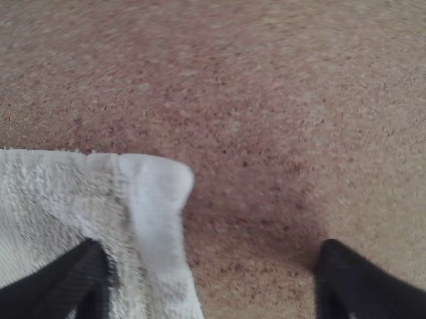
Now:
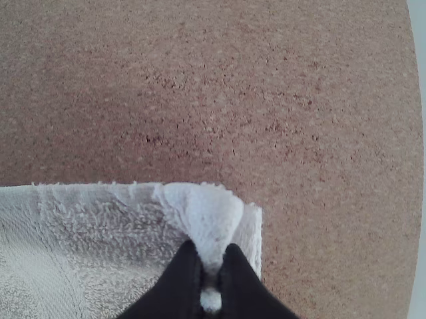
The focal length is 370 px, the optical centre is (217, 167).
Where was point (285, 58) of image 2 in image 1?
[244, 160]
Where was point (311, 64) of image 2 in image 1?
[290, 163]
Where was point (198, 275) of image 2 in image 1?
on the gripper
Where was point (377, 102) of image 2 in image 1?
[391, 206]
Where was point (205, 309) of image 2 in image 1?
moved
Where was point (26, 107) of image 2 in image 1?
out of view
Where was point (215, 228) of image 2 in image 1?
moved
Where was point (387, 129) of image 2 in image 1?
[400, 242]
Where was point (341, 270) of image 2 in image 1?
out of view
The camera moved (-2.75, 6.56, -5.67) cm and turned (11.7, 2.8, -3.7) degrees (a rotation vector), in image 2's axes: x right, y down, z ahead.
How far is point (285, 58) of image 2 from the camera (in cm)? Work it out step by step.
Match in image 1: (244, 160)
Lens distortion: too large to triangulate
Depth ~ 15.2 cm
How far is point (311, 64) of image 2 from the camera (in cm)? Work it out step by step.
Match in image 1: (290, 163)
Lens distortion: too large to triangulate
Depth ~ 15.2 cm
